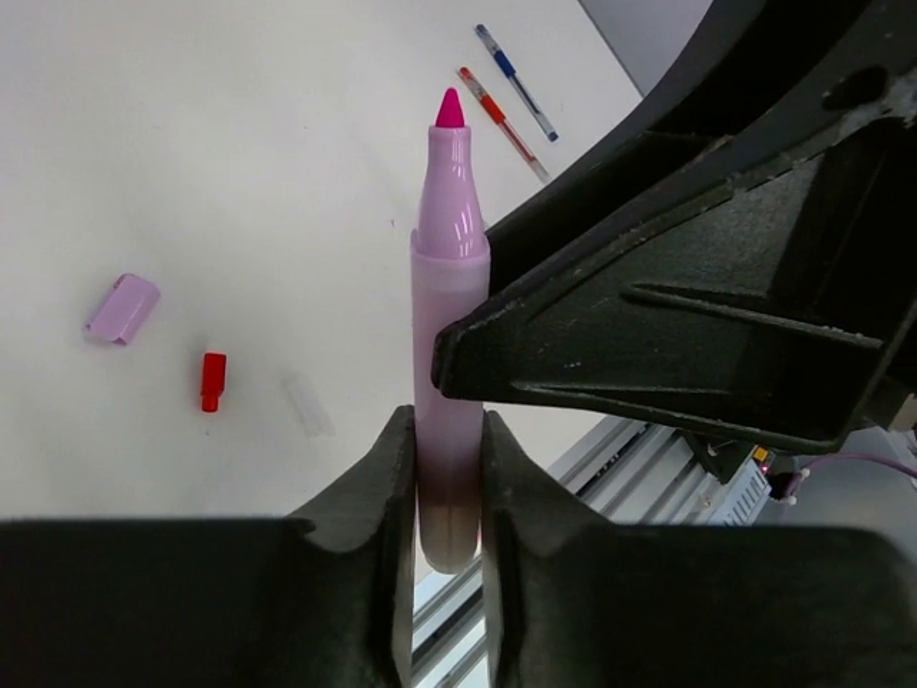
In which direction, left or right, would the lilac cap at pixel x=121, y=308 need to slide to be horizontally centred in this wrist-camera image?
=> Right.
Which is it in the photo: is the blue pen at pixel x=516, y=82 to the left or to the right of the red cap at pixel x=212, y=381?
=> Right.
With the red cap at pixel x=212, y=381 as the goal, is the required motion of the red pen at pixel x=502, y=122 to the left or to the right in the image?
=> Left.
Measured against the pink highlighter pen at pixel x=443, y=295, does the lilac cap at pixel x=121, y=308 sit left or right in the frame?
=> Left.
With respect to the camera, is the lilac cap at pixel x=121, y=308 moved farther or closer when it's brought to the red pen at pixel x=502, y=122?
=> Farther.
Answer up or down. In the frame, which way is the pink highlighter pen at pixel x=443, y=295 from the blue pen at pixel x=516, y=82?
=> Down.
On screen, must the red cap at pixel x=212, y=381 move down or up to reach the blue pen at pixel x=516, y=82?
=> Up.
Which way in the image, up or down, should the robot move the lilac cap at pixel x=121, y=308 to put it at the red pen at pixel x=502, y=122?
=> Up.
